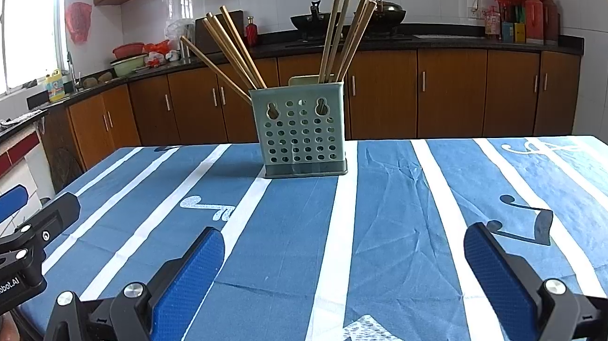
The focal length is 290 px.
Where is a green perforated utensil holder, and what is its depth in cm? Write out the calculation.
Pixel: (299, 125)
Edge pixels: (256, 128), (343, 124)
Apparent size = √((343 − 256)² + (128 − 124)²) = 87 px
Real size ≈ 12.6 cm
Depth = focal length × real size / apparent size = 290 × 12.6 / 87 = 42.0 cm
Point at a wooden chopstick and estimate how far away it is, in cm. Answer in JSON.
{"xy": [261, 82], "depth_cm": 37.2}
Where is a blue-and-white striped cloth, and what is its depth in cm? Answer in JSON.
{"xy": [346, 323], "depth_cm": 20.0}
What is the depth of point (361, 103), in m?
1.557
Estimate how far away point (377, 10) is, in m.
1.517
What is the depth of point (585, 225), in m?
0.258
